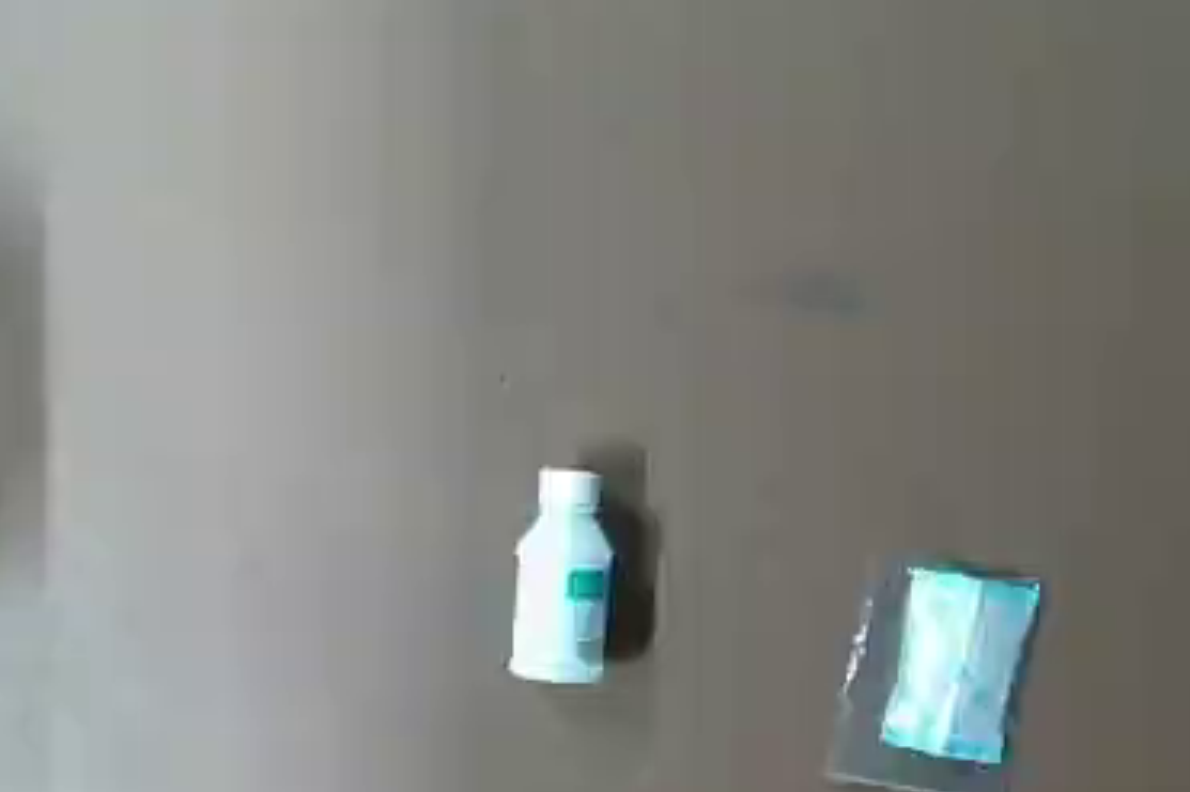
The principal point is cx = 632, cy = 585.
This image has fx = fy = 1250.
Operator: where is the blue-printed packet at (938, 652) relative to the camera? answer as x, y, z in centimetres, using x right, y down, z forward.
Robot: (15.2, 3.3, 61.8)
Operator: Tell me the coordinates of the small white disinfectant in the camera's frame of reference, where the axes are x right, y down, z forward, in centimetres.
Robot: (-3.4, -1.4, 58.5)
